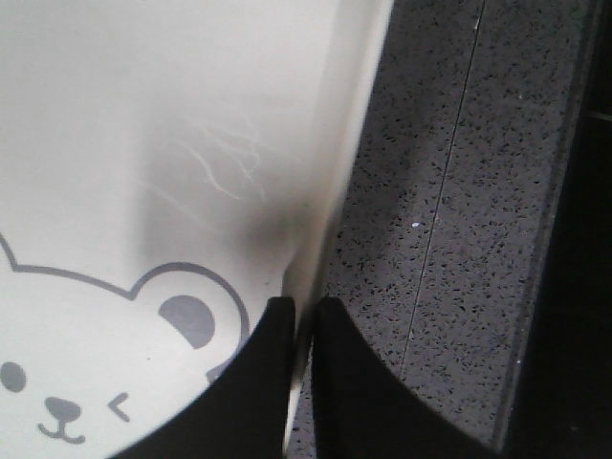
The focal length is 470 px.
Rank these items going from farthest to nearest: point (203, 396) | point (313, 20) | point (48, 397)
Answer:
point (48, 397) > point (313, 20) > point (203, 396)

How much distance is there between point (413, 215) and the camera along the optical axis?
261 mm

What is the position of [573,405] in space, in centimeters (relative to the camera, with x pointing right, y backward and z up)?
(14.0, -24.9, -10.0)

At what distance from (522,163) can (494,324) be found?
8.8 centimetres

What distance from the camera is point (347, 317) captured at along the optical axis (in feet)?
0.340

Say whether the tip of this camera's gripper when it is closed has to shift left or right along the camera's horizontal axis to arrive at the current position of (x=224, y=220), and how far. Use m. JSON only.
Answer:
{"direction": "left", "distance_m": 0.025}

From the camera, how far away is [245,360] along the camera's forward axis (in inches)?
3.38

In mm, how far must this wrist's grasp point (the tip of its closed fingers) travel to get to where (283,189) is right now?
43

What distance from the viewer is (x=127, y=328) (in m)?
0.143

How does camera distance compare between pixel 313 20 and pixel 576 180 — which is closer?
pixel 313 20

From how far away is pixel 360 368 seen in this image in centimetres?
8.4

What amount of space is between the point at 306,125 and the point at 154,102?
0.149 ft

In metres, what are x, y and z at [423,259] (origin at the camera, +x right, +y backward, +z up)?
(0.065, -0.260, -0.025)

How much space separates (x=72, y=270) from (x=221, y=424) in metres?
0.098

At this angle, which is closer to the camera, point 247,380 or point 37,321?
point 247,380

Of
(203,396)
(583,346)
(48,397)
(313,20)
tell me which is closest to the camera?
(203,396)

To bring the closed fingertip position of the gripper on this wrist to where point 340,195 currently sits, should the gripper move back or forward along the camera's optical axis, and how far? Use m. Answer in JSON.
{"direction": "forward", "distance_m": 0.026}

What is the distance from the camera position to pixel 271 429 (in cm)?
6.5

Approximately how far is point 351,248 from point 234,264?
5.03 inches

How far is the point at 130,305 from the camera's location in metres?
0.143

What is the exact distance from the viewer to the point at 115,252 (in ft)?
0.468

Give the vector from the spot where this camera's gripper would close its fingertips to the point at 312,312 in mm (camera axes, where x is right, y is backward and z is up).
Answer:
(2, -1, 5)

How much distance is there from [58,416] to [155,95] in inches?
4.14

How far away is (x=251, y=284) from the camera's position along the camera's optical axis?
14.4 centimetres

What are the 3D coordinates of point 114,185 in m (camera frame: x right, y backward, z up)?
(-0.057, -0.143, 0.009)

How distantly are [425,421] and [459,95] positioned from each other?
225mm

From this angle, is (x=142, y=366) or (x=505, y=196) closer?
(x=142, y=366)
